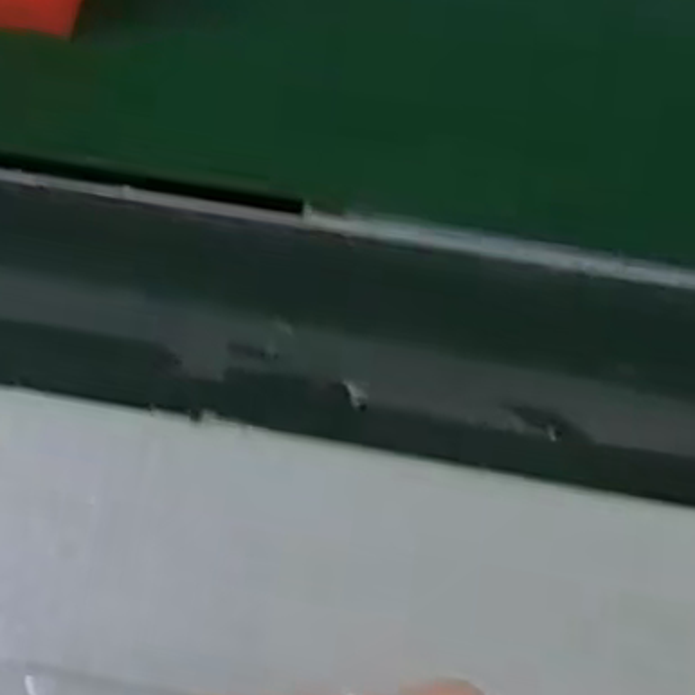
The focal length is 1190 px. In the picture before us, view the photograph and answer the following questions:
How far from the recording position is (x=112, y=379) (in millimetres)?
387

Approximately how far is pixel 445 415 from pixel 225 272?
88 mm

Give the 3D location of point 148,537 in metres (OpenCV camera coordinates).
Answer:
(-0.059, 0.056, 0.358)

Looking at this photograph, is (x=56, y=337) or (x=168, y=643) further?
(x=56, y=337)

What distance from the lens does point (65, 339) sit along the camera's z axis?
39.6cm

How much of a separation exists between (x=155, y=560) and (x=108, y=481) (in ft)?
0.10

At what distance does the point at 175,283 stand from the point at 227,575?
0.344 feet

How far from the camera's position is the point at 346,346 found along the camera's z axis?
0.40m

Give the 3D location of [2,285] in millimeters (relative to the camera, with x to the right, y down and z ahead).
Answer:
(-119, -21, 403)

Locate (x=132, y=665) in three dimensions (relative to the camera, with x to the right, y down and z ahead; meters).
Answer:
(-0.061, 0.088, 0.344)

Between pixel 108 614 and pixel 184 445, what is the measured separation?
0.179 ft

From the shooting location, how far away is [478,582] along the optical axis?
1.159 feet

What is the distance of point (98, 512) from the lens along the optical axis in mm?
363

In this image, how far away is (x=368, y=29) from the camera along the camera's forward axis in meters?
0.70

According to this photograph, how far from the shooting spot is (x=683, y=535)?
36.9cm

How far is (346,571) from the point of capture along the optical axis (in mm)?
350

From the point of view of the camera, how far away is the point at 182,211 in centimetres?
41.5

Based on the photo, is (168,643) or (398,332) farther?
(398,332)

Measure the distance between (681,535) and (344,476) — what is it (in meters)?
0.10

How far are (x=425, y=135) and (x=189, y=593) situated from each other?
1.479ft
